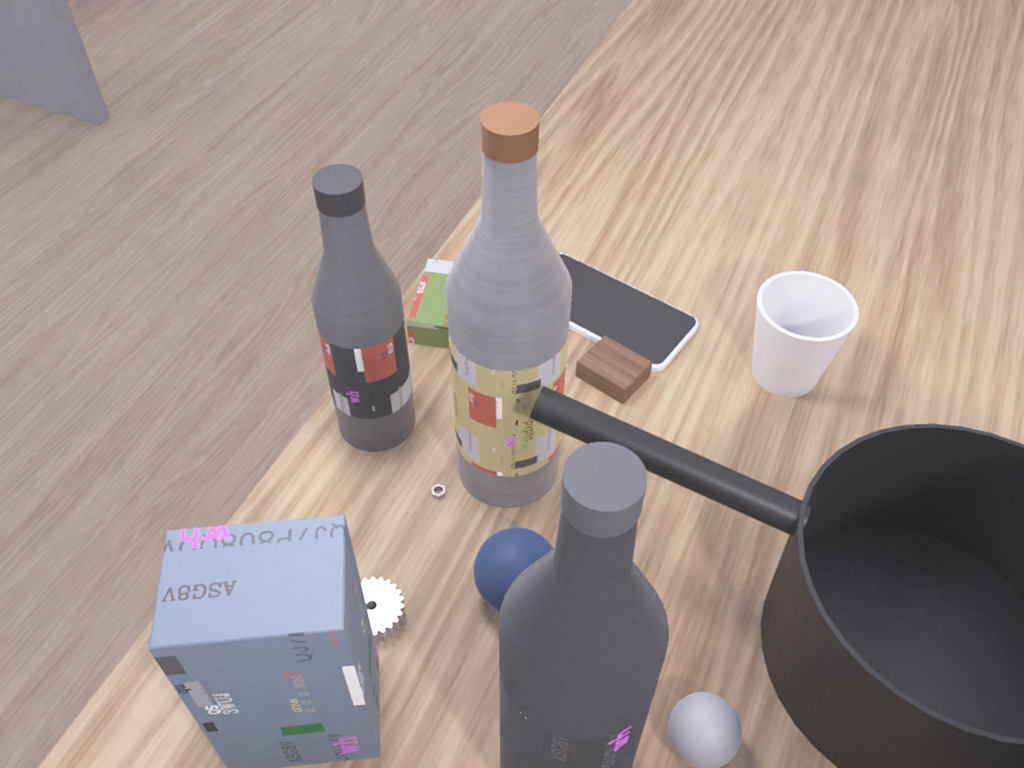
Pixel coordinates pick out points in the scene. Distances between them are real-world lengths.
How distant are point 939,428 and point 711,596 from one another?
0.599ft

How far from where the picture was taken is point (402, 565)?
0.64m

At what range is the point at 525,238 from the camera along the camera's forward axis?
513 mm

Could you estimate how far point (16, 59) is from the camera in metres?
2.52

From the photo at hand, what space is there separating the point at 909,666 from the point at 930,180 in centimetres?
53.9

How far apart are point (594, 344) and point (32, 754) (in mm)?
1231

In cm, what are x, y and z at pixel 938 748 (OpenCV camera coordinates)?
(22.0, 18.8, 48.0)

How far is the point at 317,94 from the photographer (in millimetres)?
2685

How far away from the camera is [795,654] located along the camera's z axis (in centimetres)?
54.3

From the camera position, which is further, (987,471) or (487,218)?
(987,471)

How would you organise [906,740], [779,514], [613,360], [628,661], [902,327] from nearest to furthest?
[628,661] → [906,740] → [779,514] → [613,360] → [902,327]

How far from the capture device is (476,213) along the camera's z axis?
0.89m

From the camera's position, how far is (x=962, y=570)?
25.18 inches

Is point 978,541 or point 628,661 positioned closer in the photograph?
point 628,661

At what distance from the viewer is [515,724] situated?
443 millimetres

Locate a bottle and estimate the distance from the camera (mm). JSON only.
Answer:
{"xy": [507, 322], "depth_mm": 532}

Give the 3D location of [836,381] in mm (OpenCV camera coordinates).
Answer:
(264, -2, 757)

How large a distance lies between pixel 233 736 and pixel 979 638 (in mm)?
469
